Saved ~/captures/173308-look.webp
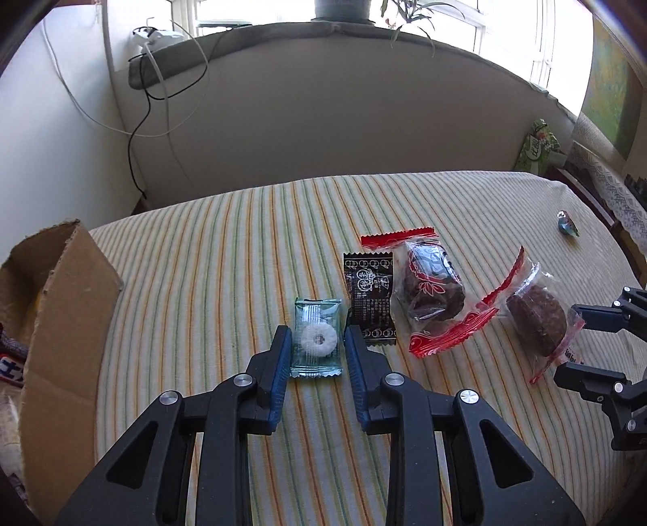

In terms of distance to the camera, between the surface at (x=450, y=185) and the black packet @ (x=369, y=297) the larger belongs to the surface at (x=450, y=185).
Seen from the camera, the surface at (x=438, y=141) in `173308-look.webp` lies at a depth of 54 cm.
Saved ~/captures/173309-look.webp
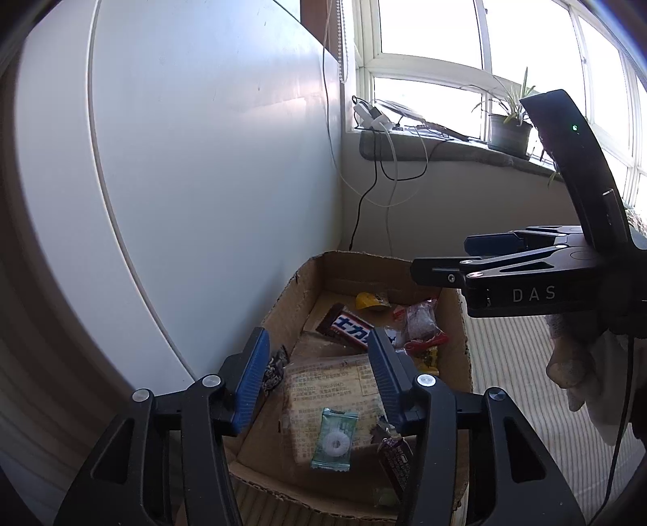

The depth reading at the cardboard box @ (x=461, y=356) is 18 cm.
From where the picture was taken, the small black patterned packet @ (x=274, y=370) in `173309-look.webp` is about 21 cm away.
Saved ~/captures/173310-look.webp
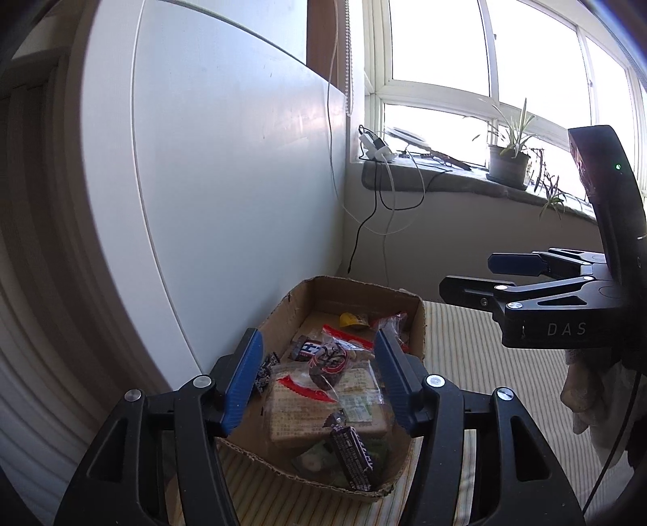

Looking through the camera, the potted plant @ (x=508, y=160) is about 52 cm away.
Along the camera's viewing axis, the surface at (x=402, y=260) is 70 cm out.
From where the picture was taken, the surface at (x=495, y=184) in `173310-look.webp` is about 54 cm away.
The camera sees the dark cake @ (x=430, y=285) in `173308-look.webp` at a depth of 11 cm.
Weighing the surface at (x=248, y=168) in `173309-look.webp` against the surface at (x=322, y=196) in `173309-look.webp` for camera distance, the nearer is the surface at (x=248, y=168) in `173309-look.webp`.
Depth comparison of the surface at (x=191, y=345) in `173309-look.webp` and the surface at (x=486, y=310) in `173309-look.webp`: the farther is the surface at (x=191, y=345) in `173309-look.webp`.
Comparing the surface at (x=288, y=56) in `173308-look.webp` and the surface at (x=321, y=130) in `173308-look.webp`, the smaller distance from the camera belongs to the surface at (x=288, y=56) in `173308-look.webp`.
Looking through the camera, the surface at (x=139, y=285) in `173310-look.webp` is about 13 cm away.
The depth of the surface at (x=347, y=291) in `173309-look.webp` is 32 cm.
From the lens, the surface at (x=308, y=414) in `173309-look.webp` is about 16 cm away.
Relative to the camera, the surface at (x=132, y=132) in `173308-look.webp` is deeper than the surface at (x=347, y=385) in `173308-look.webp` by 25 cm.
